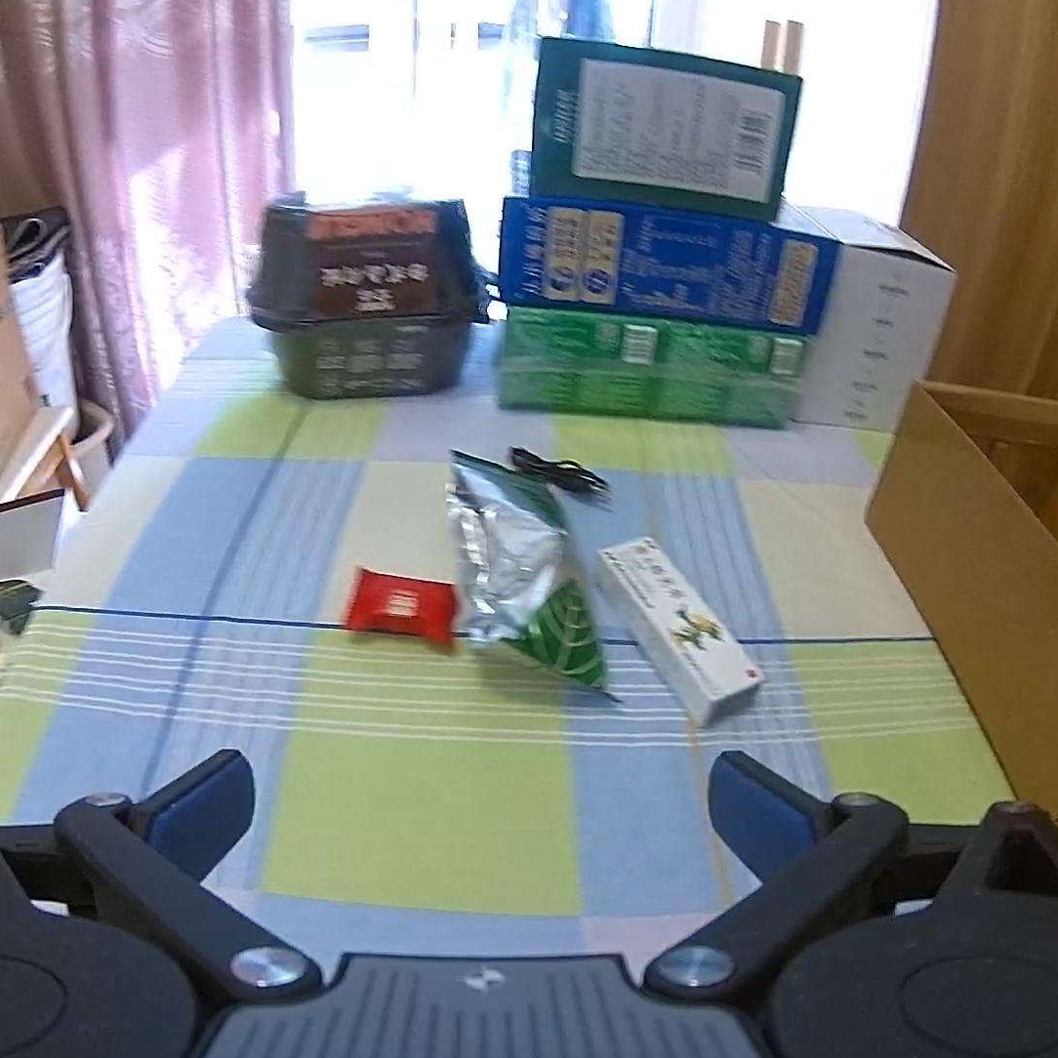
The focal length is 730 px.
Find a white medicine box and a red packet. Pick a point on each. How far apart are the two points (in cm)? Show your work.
White medicine box: pixel (679, 629), depth: about 40.2 cm
Red packet: pixel (401, 609), depth: about 41.3 cm
Offset in the image plane: about 15.8 cm
Depth offset = 41.3 - 40.2 = 1.1 cm
Total distance = sqrt(offset in the image plane^2 + depth offset^2) = sqrt(15.8^2 + 1.1^2) = 15.8 cm
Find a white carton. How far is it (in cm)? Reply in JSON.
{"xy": [879, 341], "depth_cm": 56.4}
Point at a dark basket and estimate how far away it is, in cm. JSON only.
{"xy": [372, 302], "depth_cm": 53.9}
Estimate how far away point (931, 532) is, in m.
0.434
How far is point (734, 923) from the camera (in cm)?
6.7
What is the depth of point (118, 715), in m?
0.369
